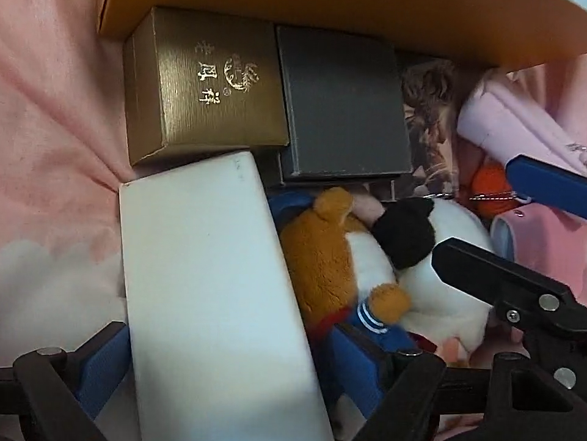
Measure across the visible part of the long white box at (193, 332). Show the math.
True span ≈ 5.1 cm
Edge pixels: (132, 349), (296, 305)
Span in the image = √((296 - 132)² + (349 - 305)²) = 170 px
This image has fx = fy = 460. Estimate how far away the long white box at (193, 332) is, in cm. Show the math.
Distance = focal length × true span / span in the image = 460 × 5.1 / 170 = 13.8 cm
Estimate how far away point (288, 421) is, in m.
0.114
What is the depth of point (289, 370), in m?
0.121
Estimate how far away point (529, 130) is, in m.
0.211
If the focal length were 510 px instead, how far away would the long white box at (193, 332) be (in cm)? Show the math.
Distance = focal length × true span / span in the image = 510 × 5.1 / 170 = 15.3 cm
